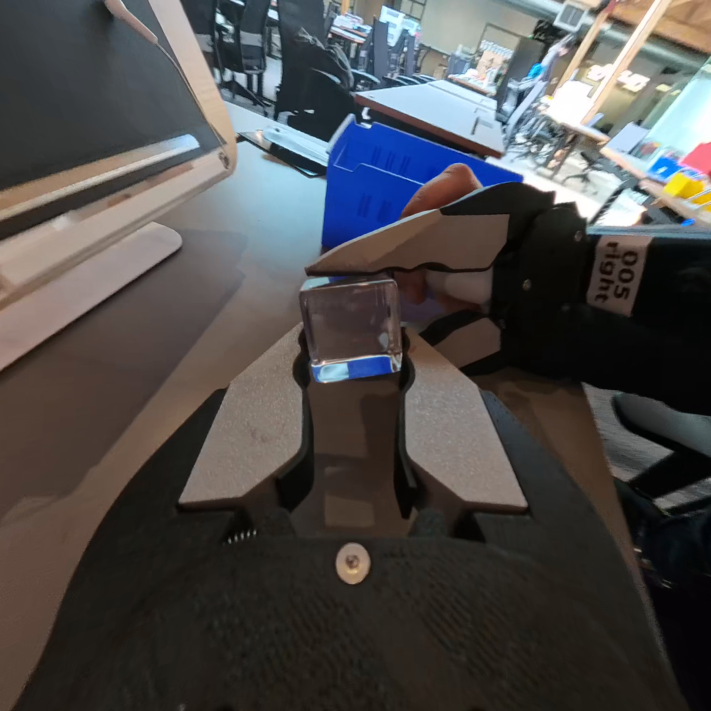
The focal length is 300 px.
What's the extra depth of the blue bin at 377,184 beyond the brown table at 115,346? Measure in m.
0.089 m

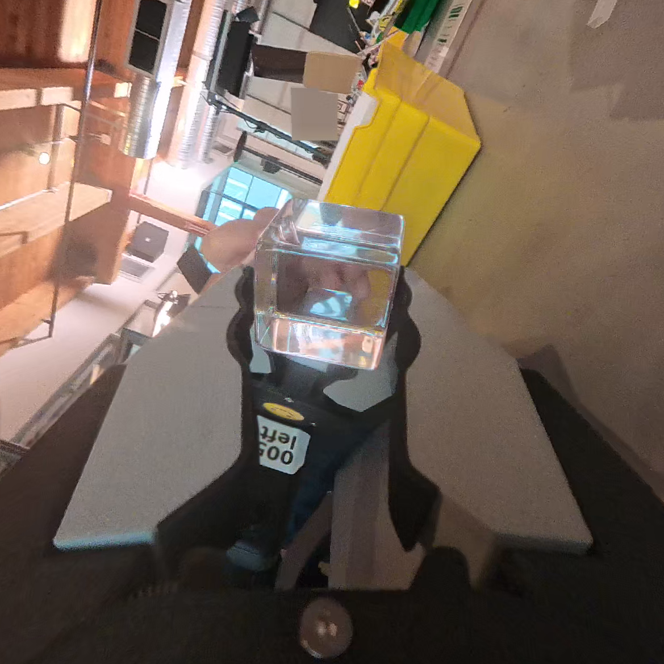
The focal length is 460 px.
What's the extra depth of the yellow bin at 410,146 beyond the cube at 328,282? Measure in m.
0.241 m

